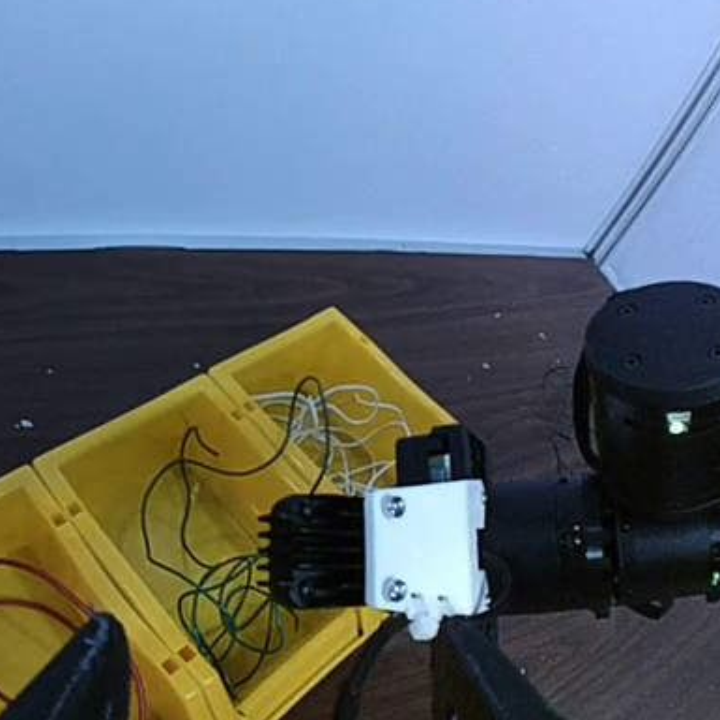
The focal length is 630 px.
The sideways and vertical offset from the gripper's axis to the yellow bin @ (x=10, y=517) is 13.8 centimeters to the left and 12.6 centimeters down.
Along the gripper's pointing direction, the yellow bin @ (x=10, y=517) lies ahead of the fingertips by 16.3 centimeters.
